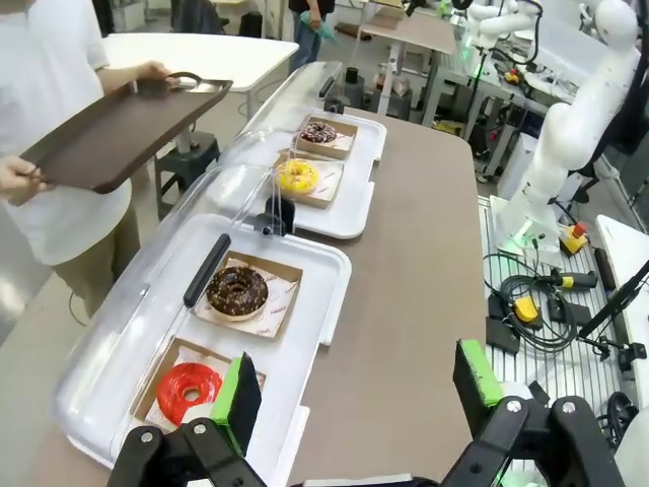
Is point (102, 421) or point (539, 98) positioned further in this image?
point (539, 98)

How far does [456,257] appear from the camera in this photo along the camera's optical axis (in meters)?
0.690

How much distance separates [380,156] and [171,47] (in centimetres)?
119.0

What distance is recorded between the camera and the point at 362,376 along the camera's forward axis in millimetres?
508

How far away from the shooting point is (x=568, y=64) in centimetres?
160.0

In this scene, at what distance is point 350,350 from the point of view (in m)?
0.532

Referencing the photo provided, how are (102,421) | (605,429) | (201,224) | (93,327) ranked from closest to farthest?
(102,421), (93,327), (201,224), (605,429)

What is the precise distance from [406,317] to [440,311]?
0.218 feet

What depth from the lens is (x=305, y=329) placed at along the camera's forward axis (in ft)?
1.767

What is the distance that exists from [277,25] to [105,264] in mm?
3821

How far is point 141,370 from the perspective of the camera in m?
0.287

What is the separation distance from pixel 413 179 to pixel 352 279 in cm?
34.7

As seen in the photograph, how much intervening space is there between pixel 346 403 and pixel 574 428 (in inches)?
16.94

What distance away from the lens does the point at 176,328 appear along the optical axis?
1.053ft

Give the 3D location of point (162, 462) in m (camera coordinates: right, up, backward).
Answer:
(-0.048, -0.064, -0.090)

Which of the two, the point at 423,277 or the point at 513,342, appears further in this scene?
the point at 513,342

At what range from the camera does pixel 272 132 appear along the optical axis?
579 mm

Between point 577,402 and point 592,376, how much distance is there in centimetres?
86.3

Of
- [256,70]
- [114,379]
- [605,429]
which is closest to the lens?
[114,379]

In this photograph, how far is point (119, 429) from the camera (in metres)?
0.251

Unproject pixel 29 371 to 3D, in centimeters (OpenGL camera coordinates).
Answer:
(-130.2, -54.8, -118.9)

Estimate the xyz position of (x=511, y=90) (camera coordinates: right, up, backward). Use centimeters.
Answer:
(116.7, 97.7, -193.3)

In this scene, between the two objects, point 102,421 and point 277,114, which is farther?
point 277,114
